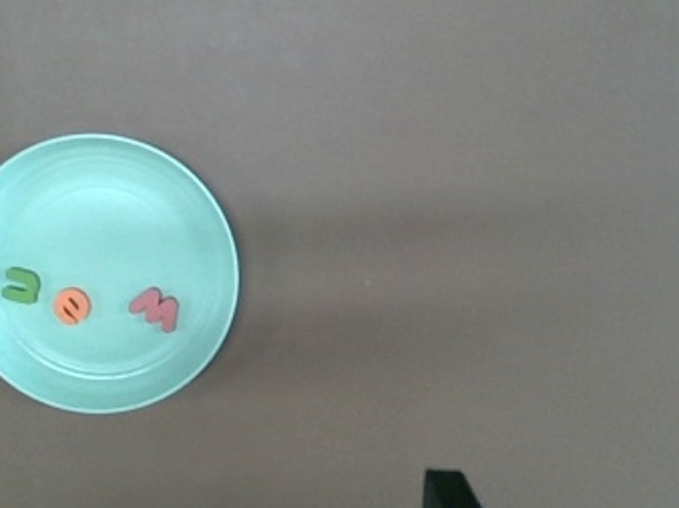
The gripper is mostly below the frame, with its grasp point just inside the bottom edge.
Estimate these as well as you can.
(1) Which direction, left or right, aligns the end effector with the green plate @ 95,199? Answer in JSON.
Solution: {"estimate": "left"}
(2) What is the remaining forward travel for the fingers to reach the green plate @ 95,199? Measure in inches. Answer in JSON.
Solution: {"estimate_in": 15.5}
